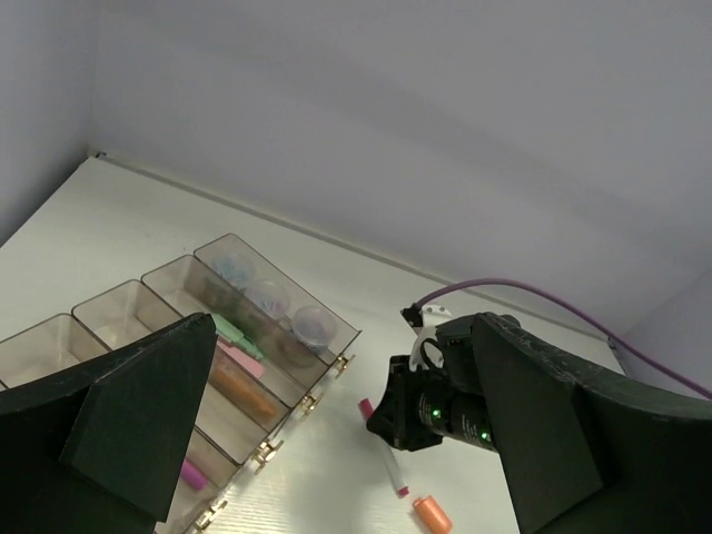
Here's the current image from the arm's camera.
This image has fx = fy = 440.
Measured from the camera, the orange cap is 0.477 m away.
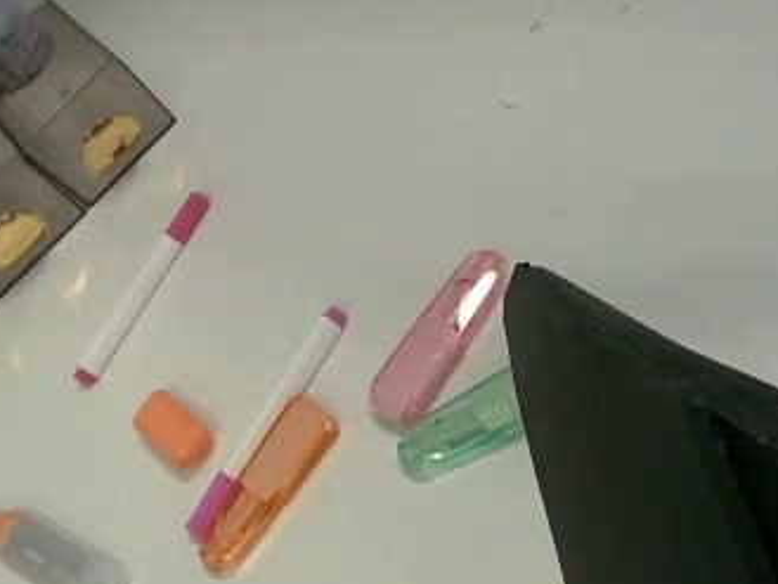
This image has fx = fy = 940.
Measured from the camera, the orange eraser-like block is 0.448 m away.
